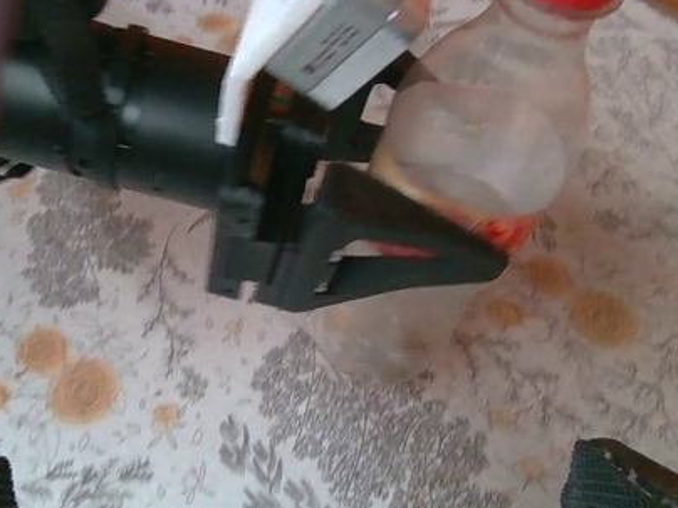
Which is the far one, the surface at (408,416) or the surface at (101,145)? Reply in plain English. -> The surface at (408,416) is further away.
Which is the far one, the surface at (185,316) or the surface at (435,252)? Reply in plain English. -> The surface at (185,316) is further away.
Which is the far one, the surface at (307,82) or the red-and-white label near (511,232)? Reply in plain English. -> The red-and-white label near (511,232) is further away.
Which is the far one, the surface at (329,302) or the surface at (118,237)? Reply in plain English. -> The surface at (118,237) is further away.
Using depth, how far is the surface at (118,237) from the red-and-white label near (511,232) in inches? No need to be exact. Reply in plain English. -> It's about 11 in.
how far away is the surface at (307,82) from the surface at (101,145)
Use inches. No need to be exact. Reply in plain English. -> It's about 3 in.
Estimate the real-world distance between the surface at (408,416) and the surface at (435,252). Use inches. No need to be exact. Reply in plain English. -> My estimate is 6 in.
